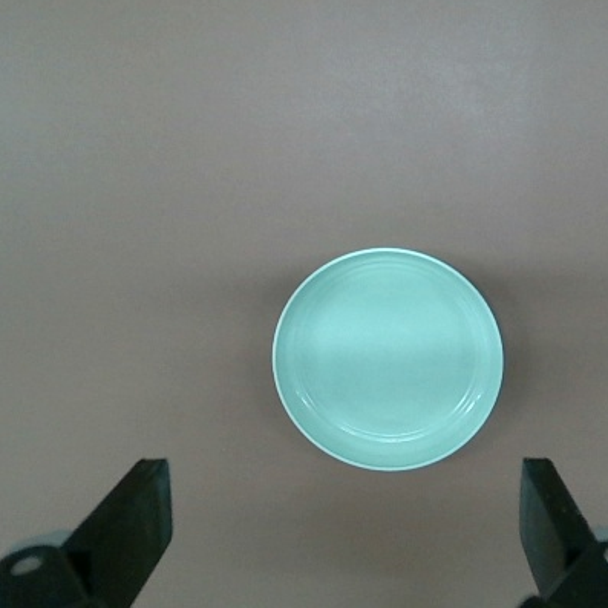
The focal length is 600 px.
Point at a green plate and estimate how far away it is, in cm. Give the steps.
Position in the image: (388, 343)
Edge pixels: (273, 359), (501, 359)
Size in pixels = 501 - 273 = 228 px
Real size ~ 19.5 cm
Depth = focal length * real size / size in pixels = 600 * 19.5 / 228 = 51.3 cm
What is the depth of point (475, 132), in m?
0.50
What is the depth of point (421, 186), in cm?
50.8
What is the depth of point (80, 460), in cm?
55.9
